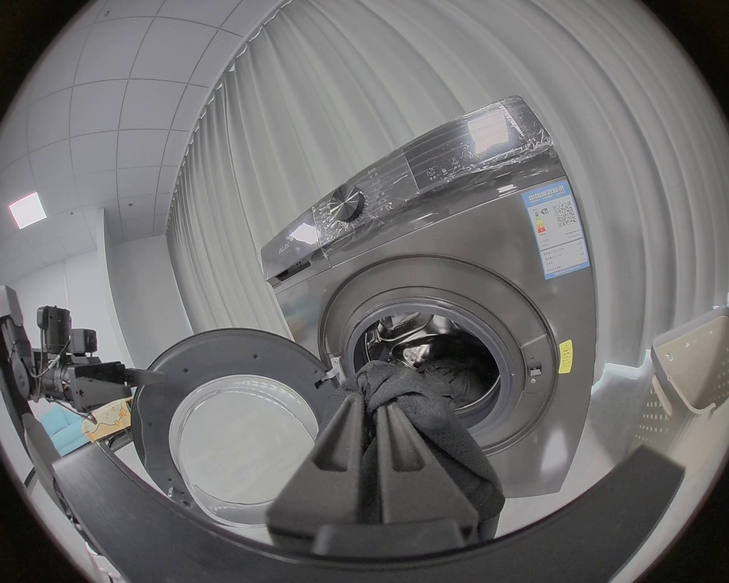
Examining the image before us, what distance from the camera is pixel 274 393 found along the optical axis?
323 mm

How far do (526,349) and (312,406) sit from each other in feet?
1.352

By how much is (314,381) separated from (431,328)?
15.65 inches

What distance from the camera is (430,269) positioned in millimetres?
278

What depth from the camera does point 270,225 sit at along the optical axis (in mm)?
1008

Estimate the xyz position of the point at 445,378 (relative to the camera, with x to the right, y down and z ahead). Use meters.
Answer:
(0.225, 0.243, 0.497)

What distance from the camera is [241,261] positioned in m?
1.247

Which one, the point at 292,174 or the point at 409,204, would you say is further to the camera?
the point at 292,174

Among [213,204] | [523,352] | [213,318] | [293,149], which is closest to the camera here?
[523,352]

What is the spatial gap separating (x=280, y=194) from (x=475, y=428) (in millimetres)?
1191

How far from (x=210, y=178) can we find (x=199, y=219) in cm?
48.9

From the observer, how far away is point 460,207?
22.8 centimetres

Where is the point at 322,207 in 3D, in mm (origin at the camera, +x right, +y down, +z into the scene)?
(-78, -153, 337)

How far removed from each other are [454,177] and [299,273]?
332 millimetres

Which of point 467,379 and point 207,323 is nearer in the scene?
point 467,379

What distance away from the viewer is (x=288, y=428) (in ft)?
1.022

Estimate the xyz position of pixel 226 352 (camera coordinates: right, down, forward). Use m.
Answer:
(-0.254, 0.112, 0.304)

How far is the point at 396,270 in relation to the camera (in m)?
0.305

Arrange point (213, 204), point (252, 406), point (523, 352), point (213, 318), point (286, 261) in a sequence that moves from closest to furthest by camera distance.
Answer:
point (523, 352)
point (252, 406)
point (286, 261)
point (213, 204)
point (213, 318)

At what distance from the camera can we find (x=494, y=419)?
279mm

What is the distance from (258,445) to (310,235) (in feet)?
1.394

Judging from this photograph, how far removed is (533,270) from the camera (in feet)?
0.666

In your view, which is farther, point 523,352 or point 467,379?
point 467,379
